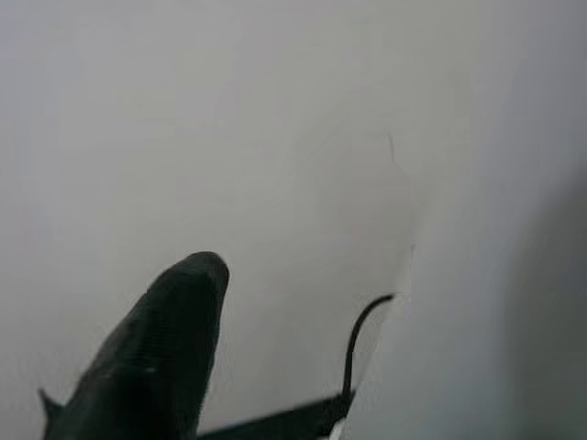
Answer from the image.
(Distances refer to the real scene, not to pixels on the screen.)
Point (166, 288) and point (180, 310): distance?
15 millimeters
So how far away from us is point (175, 315) in this picture?
72 millimeters
What's the distance to point (180, 310) from the camera position?
75 millimeters
Can you measure point (175, 315) to point (162, 342)?
6 millimeters
How far back from the lens is point (166, 288)?
88 millimeters
Compute the depth of point (162, 342) in camera coordinates.
68 millimeters
